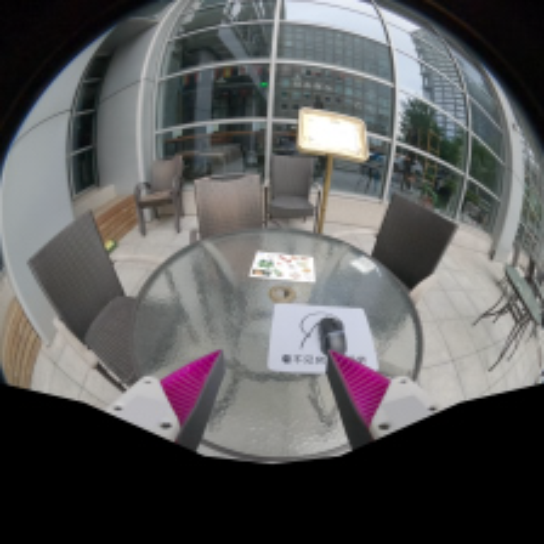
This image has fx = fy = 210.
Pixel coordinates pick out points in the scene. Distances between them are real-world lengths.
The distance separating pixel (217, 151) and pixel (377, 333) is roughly 3224 mm.
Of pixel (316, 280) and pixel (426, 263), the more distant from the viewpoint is pixel (426, 263).
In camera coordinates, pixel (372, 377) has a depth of 105 mm.
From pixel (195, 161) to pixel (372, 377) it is 3558 mm.
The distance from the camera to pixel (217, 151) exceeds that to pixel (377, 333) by 2277 mm.
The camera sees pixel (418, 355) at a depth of 439 mm.
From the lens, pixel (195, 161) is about 2891 mm away.
